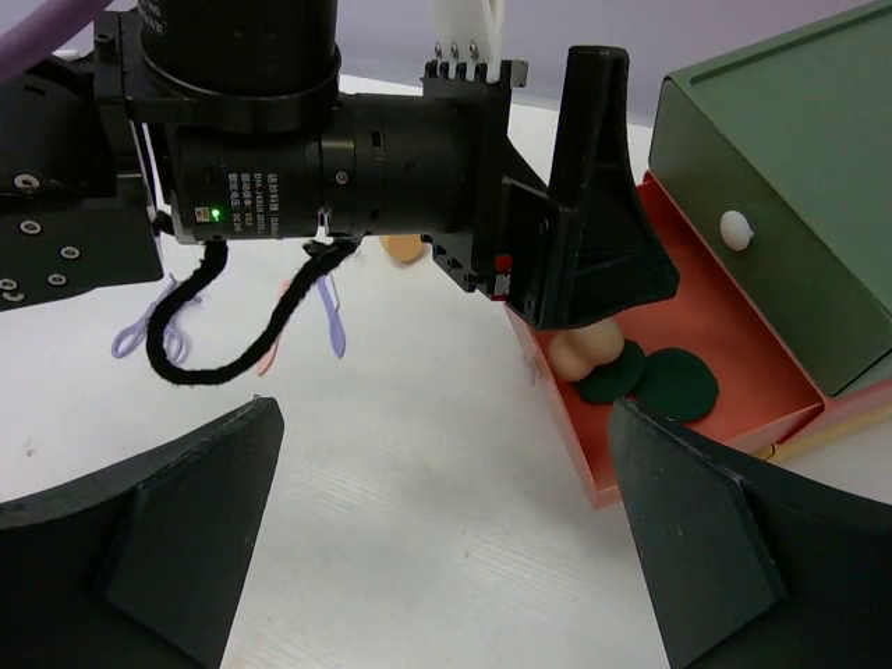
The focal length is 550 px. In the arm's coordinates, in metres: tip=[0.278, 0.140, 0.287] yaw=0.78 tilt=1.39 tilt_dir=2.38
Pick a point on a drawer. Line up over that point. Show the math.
Drawer: at (697, 291)
Spot straight below the gripper: (504, 562)
Error right in the image ≈ 0.151 m
Error up in the image ≈ 0.167 m
Image right, in the arm's axes = (cos(yaw), sin(yaw)) = (cos(0.78), sin(0.78)) = (0.711, 0.703)
Image up, in the arm's axes = (-sin(yaw), cos(yaw)) = (-0.703, 0.711)
Move = error right * image right + error up * image up = 0.151 * (0.711, 0.703) + 0.167 * (-0.703, 0.711) = (-0.010, 0.225) m
Goal = tip + move = (0.278, 0.140) + (-0.010, 0.225) = (0.268, 0.365) m
Length of the move = sqrt((-0.010)^2 + 0.225^2) = 0.225 m
Lined up before the move (within 0.02 m)? 0.225 >= 0.02, so no
